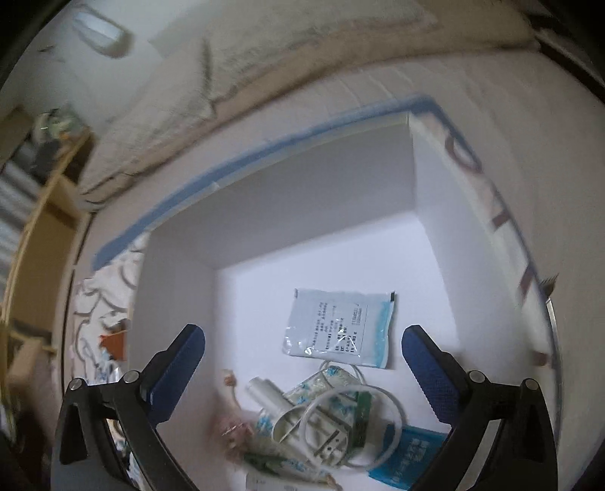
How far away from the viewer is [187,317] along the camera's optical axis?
20.9 centimetres

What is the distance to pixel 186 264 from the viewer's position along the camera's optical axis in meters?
0.22

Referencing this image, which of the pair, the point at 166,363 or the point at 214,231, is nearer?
the point at 166,363

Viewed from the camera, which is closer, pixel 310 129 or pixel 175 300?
pixel 175 300

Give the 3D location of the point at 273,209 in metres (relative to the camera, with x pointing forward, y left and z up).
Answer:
(0.193, 0.024, 0.040)

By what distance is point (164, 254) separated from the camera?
195 millimetres

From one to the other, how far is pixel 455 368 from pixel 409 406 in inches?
4.27

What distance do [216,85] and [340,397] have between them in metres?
0.60

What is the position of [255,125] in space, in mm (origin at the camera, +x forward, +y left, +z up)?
(391, 90, 252)

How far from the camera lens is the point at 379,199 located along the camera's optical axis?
18.9 cm

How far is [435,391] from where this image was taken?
0.226 ft

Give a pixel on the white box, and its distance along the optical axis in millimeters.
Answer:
(302, 188), 173 millimeters

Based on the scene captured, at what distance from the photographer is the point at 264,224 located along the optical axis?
21.1cm

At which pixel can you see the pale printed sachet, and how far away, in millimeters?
[338, 326], 190 millimeters

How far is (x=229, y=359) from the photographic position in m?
0.22

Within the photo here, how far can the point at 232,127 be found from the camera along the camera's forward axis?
1.405 ft

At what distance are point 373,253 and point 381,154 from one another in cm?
9.2

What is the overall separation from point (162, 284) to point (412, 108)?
39.1cm
